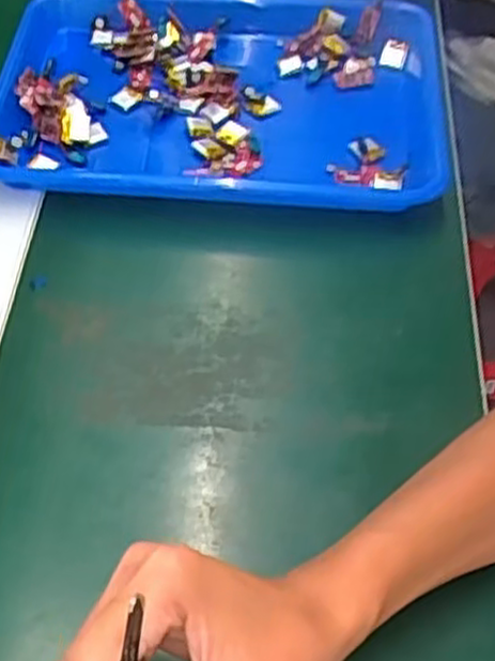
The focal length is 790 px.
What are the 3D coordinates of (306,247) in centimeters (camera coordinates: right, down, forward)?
(3.8, -5.3, 58.2)

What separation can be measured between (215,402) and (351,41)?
0.375 m

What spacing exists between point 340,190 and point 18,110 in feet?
0.819

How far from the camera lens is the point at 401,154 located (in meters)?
0.625

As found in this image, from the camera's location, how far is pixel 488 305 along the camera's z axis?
1.493 metres

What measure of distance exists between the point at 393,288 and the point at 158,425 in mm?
190

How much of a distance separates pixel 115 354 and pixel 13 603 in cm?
17.7

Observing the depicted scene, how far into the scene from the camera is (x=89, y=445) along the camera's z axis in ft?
1.477

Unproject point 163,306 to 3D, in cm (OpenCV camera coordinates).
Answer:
(-5.6, -1.4, 52.6)

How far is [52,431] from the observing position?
455 millimetres

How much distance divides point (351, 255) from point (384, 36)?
22.6cm

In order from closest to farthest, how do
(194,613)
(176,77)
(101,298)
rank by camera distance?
1. (194,613)
2. (101,298)
3. (176,77)

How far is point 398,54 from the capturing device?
713 millimetres

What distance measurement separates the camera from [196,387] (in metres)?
0.483

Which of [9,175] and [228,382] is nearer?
[228,382]

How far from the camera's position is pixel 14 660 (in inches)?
14.05

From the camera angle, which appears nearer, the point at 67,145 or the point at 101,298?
the point at 101,298

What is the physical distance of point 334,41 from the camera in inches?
28.15

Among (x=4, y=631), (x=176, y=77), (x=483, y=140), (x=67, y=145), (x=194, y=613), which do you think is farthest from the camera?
(x=483, y=140)

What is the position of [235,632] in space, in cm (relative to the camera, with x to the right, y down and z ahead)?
(-0.3, 11.1, 28.0)

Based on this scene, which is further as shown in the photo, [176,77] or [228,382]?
[176,77]

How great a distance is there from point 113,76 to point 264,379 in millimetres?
327

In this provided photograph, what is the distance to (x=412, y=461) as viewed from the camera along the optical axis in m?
0.459
